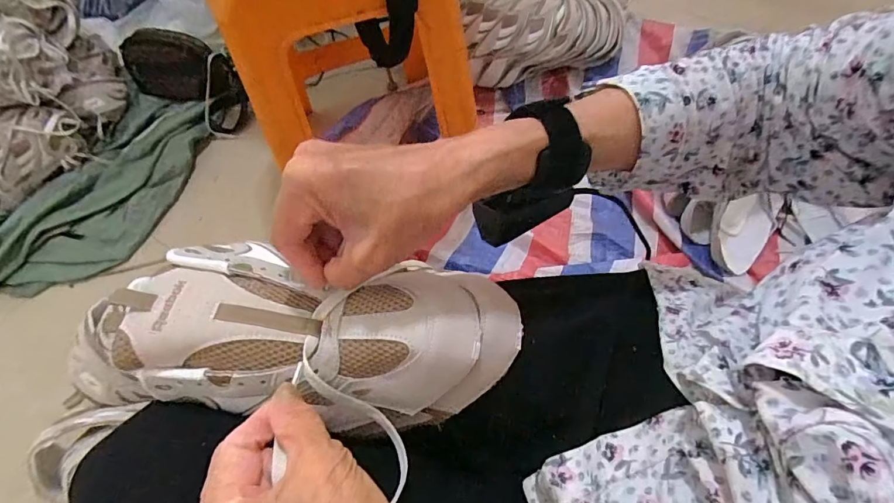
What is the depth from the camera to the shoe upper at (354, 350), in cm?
29.7
